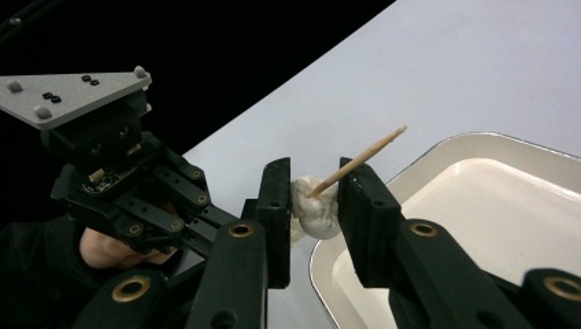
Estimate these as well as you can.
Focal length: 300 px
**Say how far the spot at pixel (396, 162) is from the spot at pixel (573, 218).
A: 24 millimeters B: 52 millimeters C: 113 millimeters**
C

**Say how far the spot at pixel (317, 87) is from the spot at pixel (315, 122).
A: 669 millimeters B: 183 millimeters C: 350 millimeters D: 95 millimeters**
D

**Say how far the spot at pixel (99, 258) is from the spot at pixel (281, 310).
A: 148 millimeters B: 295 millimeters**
A

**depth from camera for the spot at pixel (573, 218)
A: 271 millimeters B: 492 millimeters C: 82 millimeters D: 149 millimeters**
D

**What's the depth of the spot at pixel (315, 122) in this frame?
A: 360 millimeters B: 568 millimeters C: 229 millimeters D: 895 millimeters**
A

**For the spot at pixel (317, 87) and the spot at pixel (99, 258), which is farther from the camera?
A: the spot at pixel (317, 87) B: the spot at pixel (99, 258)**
A

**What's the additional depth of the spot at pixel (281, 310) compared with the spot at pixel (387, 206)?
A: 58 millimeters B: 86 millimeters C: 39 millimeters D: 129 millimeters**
D

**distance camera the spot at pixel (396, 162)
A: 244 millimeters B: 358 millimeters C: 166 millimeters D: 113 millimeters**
A

